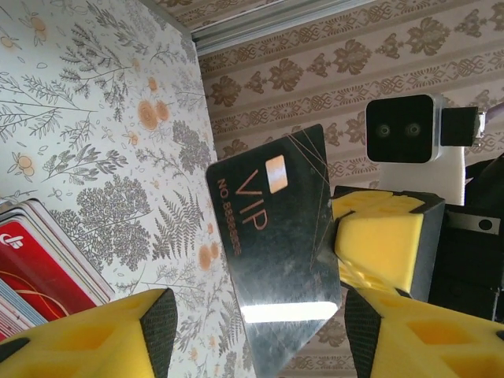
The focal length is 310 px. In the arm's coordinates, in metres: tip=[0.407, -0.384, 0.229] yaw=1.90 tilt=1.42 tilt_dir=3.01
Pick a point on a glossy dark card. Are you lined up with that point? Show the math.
Glossy dark card: at (276, 253)
Going straight down, the gripper lands at: (249, 302)
Offset right in the image ≈ 0.001 m
Offset up in the image ≈ 0.016 m
Image right, in the arm's axes = (cos(yaw), sin(yaw)) = (cos(1.90), sin(1.90)) = (-0.323, 0.946)
Image up, in the arm's axes = (-sin(yaw), cos(yaw)) = (-0.946, -0.323)
Move = offset right · image right + offset up · image up = 0.001 · (-0.323, 0.946) + 0.016 · (-0.946, -0.323) = (-0.015, -0.004) m
New position = tip + move = (0.407, -0.384) + (-0.015, -0.004) = (0.392, -0.388) m
Length of the move = √((-0.015)² + (-0.004)²) = 0.016 m
Lined up (within 0.02 m)? 0.016 < 0.02, so yes
